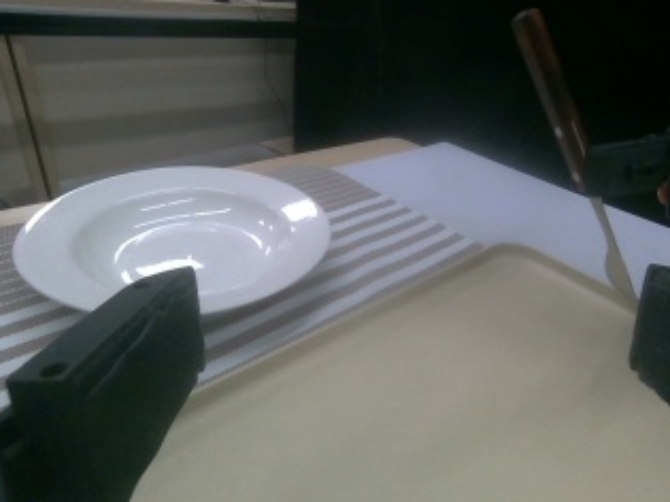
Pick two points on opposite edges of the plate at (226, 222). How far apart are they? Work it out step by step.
Physical span ≈ 20.8 cm
Opposite edges: (20, 233), (326, 244)
Span in pixels = √((326 − 20)² + (244 − 233)²) = 306 px
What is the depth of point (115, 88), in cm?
138.8
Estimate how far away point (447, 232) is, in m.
0.456
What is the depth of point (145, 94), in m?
1.459
